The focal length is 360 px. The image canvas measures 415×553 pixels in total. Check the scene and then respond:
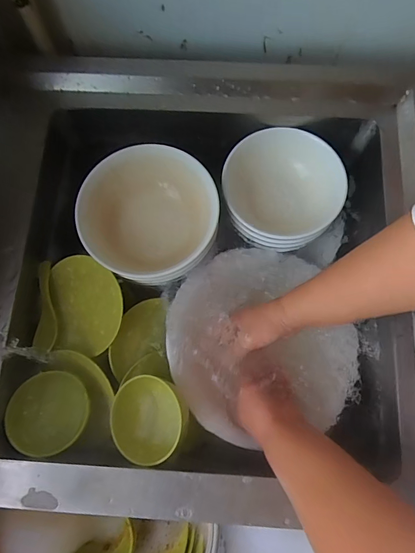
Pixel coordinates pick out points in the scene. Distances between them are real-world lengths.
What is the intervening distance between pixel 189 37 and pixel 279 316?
49.4 centimetres

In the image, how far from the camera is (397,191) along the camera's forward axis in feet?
1.856

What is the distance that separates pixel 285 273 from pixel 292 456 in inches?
10.74

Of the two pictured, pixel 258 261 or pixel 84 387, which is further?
pixel 258 261

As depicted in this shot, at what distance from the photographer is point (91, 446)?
501 mm

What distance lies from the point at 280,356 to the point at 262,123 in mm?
363

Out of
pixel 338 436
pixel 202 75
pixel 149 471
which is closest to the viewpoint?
pixel 149 471

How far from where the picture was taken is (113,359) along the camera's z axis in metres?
0.519

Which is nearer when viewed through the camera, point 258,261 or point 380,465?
point 380,465

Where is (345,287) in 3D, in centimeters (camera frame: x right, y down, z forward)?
(15.2, 1.2, 40.2)

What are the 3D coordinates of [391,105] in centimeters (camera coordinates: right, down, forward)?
(28.0, -26.0, 55.4)

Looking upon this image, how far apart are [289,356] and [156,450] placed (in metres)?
0.223

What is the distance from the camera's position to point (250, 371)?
1.653 ft

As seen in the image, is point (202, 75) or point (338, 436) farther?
point (202, 75)

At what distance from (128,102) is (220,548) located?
2.090 ft

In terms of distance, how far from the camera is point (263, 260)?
22.94 inches

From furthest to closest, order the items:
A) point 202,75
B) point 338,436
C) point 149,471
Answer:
1. point 202,75
2. point 338,436
3. point 149,471

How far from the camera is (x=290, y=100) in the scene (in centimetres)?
55.2

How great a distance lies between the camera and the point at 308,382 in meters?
0.509

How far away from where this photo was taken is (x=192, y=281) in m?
0.546

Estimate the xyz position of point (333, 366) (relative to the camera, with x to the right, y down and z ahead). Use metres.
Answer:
(0.179, 0.128, 0.518)

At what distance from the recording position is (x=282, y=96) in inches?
21.73

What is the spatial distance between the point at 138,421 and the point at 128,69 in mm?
513
